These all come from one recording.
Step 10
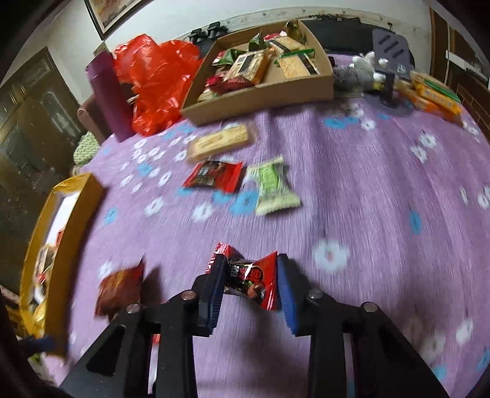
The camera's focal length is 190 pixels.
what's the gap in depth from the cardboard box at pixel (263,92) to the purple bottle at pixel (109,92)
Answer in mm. 59 mm
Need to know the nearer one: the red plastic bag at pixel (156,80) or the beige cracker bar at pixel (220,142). the beige cracker bar
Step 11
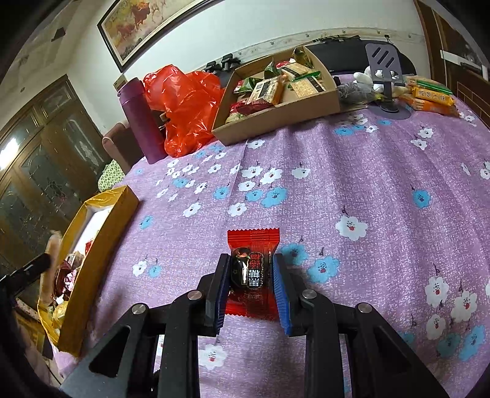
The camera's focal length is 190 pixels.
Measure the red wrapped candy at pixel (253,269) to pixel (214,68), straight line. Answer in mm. 1741 mm
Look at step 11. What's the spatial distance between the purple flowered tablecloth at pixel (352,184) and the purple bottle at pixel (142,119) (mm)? 433 mm
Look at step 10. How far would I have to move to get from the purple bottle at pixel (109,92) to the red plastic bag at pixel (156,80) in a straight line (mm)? 125 mm
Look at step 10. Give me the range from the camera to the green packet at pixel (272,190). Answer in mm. 140 mm
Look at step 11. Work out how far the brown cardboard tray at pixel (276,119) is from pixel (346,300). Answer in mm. 237 mm
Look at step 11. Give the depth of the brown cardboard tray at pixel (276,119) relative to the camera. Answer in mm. 244 mm
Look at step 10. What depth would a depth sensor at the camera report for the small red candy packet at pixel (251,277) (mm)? 107 mm
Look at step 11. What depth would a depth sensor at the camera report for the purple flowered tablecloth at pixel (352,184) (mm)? 158 mm
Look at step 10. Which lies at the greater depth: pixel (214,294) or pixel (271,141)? pixel (271,141)
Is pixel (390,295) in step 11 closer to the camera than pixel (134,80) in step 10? yes
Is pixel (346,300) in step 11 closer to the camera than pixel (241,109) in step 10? yes
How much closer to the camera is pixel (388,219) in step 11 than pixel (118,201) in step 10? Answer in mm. 98 mm
